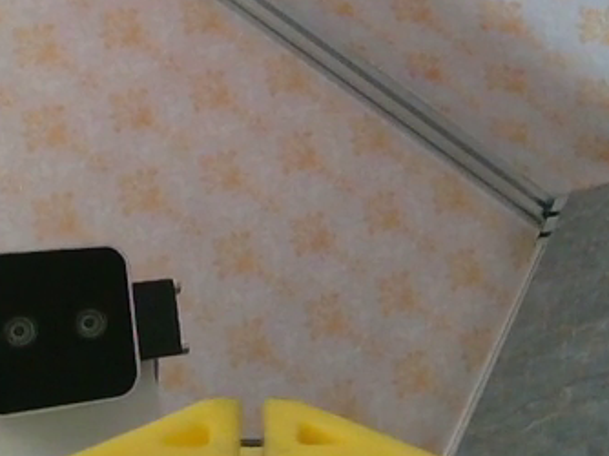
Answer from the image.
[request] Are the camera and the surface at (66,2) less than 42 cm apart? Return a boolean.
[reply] False
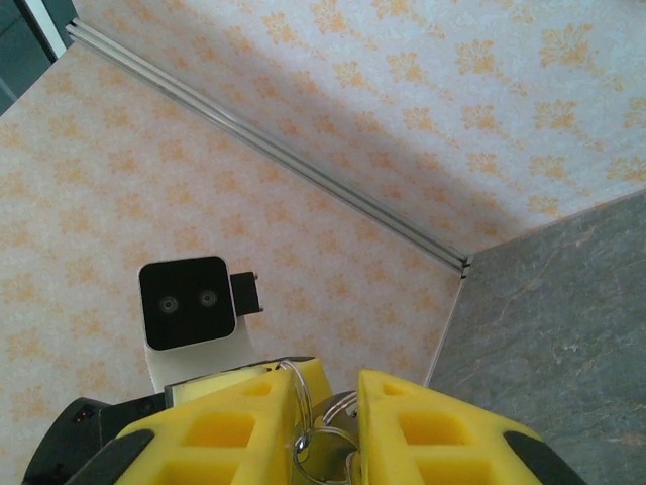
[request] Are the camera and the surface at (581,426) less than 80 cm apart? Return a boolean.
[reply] True
